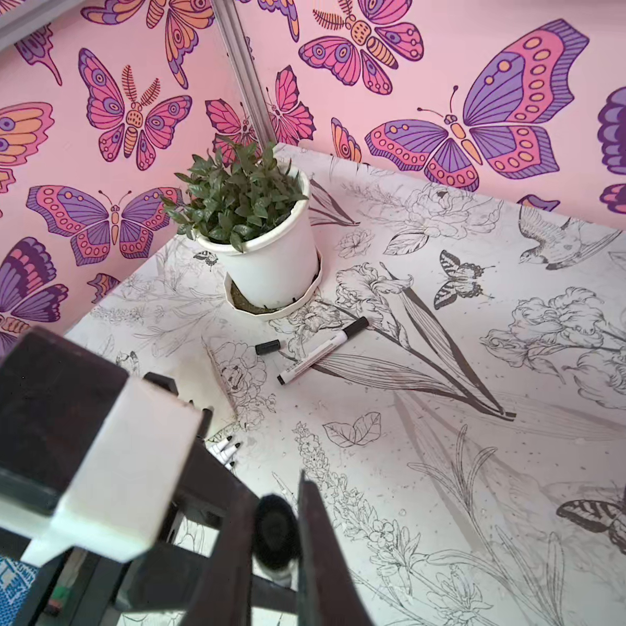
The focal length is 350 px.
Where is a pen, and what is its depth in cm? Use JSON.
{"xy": [340, 337], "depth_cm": 46.0}
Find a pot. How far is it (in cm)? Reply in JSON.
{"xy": [275, 270], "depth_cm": 46.9}
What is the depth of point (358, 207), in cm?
61.0
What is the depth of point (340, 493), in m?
0.37
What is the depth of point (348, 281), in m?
0.52
